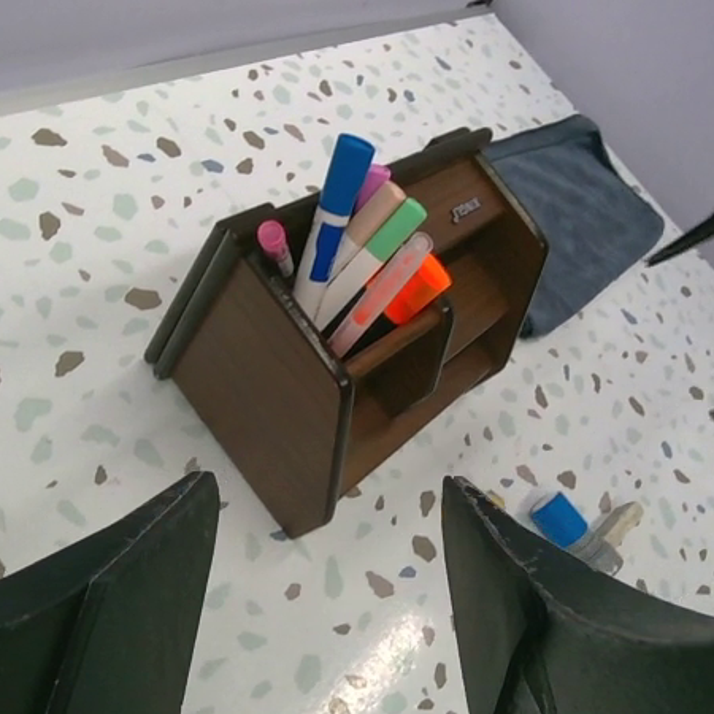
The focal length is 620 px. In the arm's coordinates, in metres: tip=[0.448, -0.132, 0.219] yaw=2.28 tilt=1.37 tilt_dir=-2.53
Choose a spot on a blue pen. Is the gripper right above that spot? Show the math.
Blue pen: pixel (354, 154)
Spot straight below the gripper: (176, 615)
Gap right in the image ~ 0.018 m
Gap up in the image ~ 0.150 m
Image right, in the arm's axes = (cos(yaw), sin(yaw)) = (cos(2.28), sin(2.28)) = (-0.651, 0.759)
Image up, in the arm's axes = (-sin(yaw), cos(yaw)) = (-0.759, -0.651)
Move = gap right * image right + gap up * image up = 0.018 * (-0.651, 0.759) + 0.150 * (-0.759, -0.651) = (-0.126, -0.084) m
Goal = tip + move = (0.448, -0.132) + (-0.126, -0.084) = (0.322, -0.216) m
Length of the move = sqrt((-0.126)**2 + (-0.084)**2) = 0.151 m
Lined up (within 0.02 m)? 0.151 >= 0.02, so no
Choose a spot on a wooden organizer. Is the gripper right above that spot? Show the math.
Wooden organizer: pixel (305, 421)
Spot straight below the gripper: (176, 615)
Gap right in the image ~ 0.032 m
Gap up in the image ~ 0.074 m
Image right, in the arm's axes = (cos(yaw), sin(yaw)) = (cos(2.28), sin(2.28)) = (-0.651, 0.759)
Image up, in the arm's axes = (-sin(yaw), cos(yaw)) = (-0.759, -0.651)
Move = gap right * image right + gap up * image up = 0.032 * (-0.651, 0.759) + 0.074 * (-0.759, -0.651) = (-0.077, -0.024) m
Goal = tip + move = (0.448, -0.132) + (-0.077, -0.024) = (0.371, -0.156) m
Length of the move = sqrt((-0.077)**2 + (-0.024)**2) = 0.081 m
Lined up (within 0.02 m)? 0.081 >= 0.02, so no
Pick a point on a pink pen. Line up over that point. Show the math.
Pink pen: pixel (268, 234)
Spot straight below the gripper: (176, 615)
Gap right in the image ~ -0.010 m (measured in the arm's xy plane; from this camera angle, the point appears right of the landing spot)
Gap up in the image ~ 0.109 m
Image right, in the arm's axes = (cos(yaw), sin(yaw)) = (cos(2.28), sin(2.28)) = (-0.651, 0.759)
Image up, in the arm's axes = (-sin(yaw), cos(yaw)) = (-0.759, -0.651)
Move = gap right * image right + gap up * image up = -0.010 * (-0.651, 0.759) + 0.109 * (-0.759, -0.651) = (-0.076, -0.079) m
Goal = tip + move = (0.448, -0.132) + (-0.076, -0.079) = (0.372, -0.211) m
Length of the move = sqrt((-0.076)**2 + (-0.079)**2) = 0.110 m
Lined up before moving (within 0.02 m)? 0.110 >= 0.02, so no
